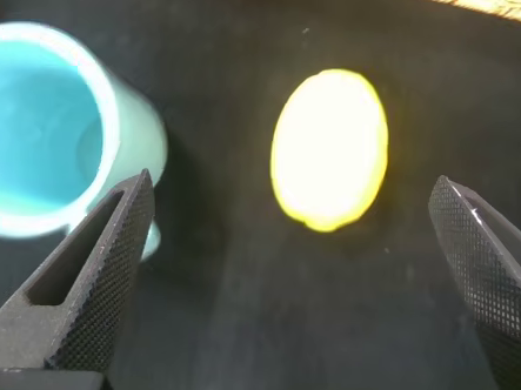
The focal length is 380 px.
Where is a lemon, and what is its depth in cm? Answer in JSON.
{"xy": [331, 148], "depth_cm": 19.0}
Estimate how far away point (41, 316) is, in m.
0.075
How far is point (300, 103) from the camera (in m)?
0.191
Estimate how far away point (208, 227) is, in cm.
23.8
